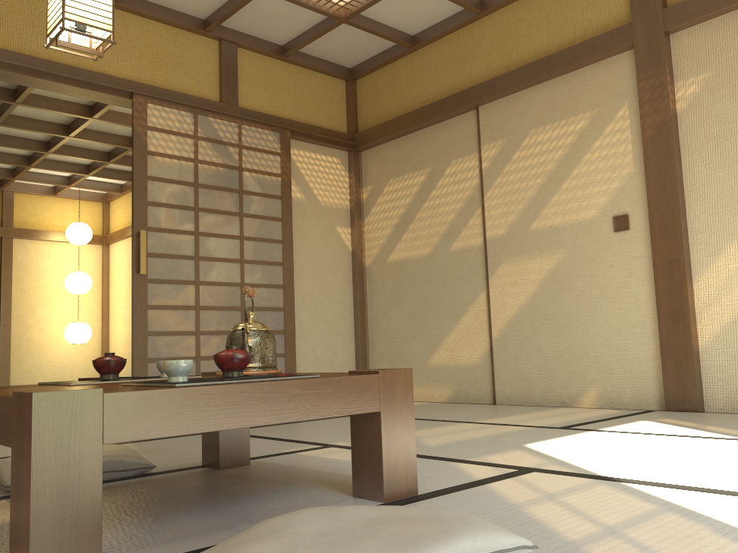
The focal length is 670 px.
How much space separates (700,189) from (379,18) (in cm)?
276

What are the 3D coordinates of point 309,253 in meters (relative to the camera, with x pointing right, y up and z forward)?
(-0.50, 0.19, 5.69)

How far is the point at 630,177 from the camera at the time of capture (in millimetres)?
4164

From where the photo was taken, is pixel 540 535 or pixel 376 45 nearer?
pixel 540 535

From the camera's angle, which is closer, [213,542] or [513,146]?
[213,542]

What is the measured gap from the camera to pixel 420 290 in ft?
18.1

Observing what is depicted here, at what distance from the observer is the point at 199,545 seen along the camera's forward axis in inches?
57.2

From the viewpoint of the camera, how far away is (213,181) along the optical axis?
5043 millimetres

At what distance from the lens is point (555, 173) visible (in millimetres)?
4569

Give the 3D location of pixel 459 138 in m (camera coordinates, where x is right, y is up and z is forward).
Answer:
(0.71, 1.08, 5.26)

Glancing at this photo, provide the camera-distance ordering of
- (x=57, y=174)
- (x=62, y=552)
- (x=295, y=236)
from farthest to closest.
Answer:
(x=57, y=174) → (x=295, y=236) → (x=62, y=552)

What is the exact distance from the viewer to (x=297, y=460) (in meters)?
2.59

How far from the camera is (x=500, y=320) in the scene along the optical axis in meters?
4.85

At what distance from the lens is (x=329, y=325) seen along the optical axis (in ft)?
18.9

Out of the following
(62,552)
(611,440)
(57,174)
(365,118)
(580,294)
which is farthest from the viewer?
(57,174)

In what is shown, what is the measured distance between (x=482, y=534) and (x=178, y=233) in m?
4.00

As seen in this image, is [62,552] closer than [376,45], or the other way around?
[62,552]

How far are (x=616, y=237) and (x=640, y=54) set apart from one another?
3.64ft

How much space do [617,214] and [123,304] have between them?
25.5ft

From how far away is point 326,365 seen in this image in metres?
5.68

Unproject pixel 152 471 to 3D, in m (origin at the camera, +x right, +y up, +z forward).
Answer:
(-0.79, -0.71, 2.46)

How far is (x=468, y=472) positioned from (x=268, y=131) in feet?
12.7

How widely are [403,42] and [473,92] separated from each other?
2.77 ft
